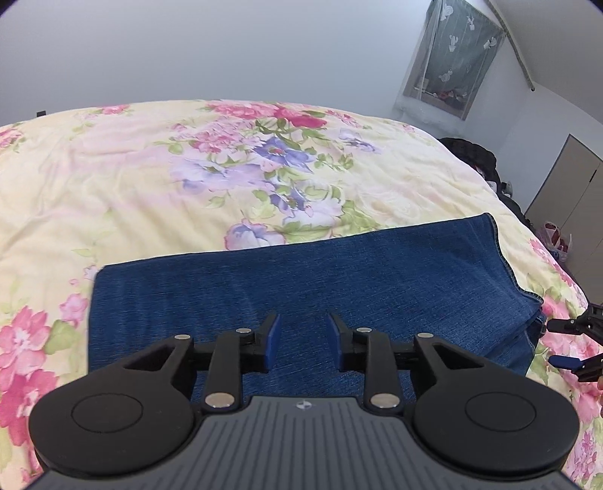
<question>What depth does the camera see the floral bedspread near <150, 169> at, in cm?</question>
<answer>33.8 cm</answer>
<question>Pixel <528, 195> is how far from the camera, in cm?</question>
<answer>213.3 cm</answer>
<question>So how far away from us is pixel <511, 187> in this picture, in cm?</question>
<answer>226.2 cm</answer>
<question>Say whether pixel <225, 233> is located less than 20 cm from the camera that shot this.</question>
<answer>No</answer>
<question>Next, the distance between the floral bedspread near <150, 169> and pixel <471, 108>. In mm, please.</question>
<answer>2672 mm</answer>
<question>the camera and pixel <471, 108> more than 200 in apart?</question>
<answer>No</answer>
